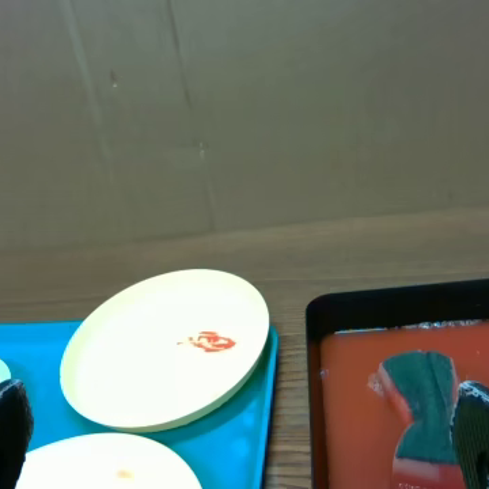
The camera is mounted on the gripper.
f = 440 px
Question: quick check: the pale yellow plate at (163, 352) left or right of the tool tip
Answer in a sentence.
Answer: The answer is left.

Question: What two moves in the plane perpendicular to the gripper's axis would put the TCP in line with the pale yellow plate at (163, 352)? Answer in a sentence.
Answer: The gripper should go 7.0 cm to the left and 18.3 cm down.

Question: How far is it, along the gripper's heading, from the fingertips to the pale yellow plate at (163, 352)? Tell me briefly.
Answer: 24.7 cm along the approach axis.

